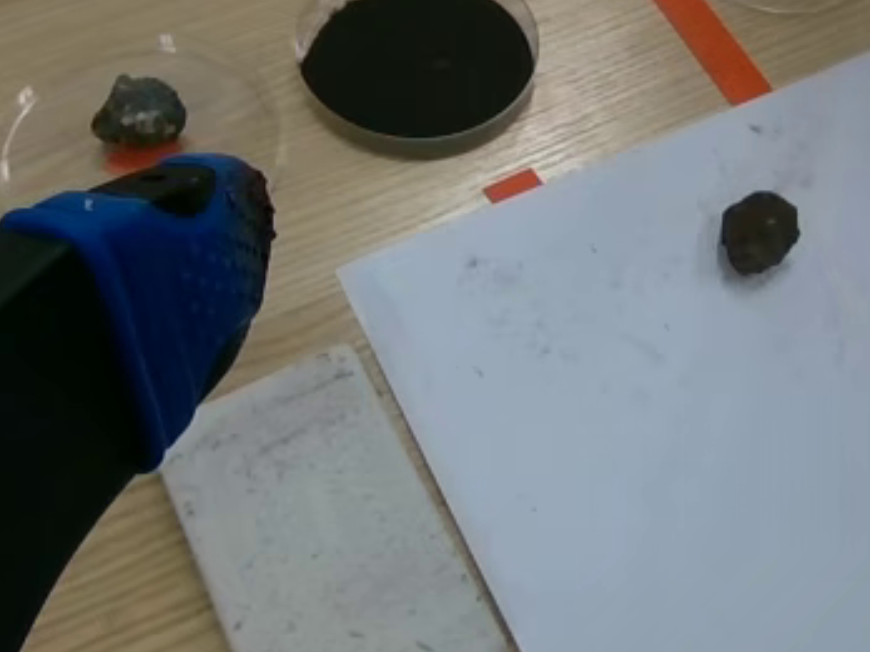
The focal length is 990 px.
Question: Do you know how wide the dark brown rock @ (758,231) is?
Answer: 28 mm

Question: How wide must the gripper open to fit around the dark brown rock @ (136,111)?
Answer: 27 mm

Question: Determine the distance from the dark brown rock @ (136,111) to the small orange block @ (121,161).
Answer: 21 mm

